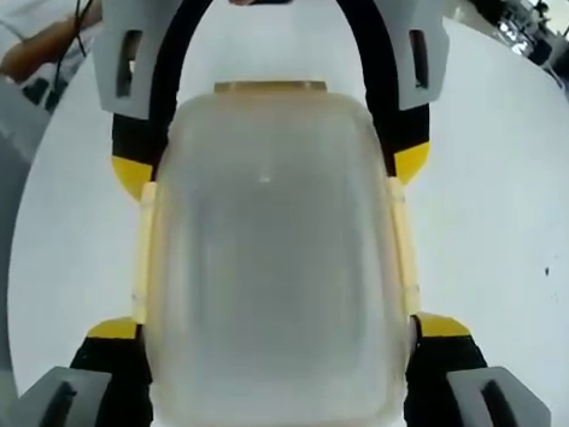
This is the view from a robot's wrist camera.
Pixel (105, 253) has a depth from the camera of 16.4 cm.
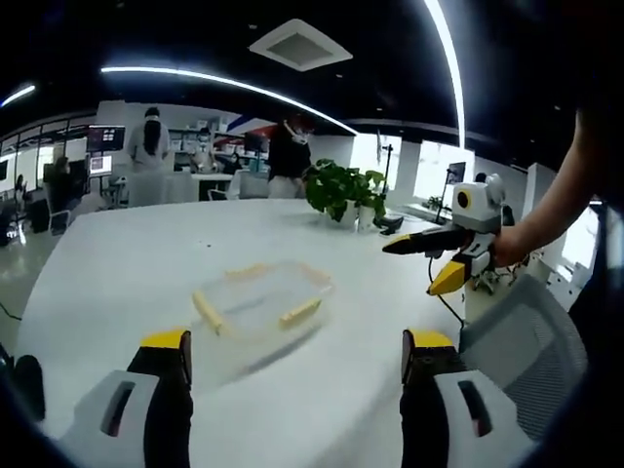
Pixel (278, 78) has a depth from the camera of 333.8 cm.
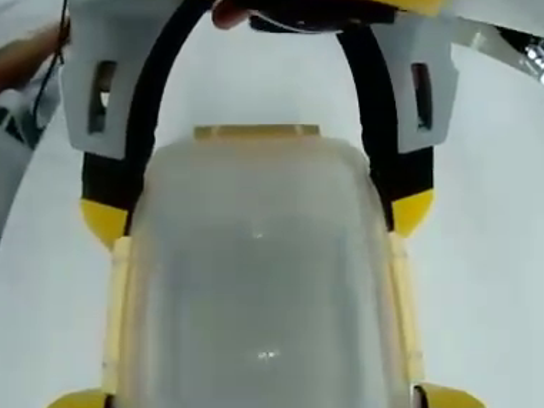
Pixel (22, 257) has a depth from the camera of 17.9 cm.
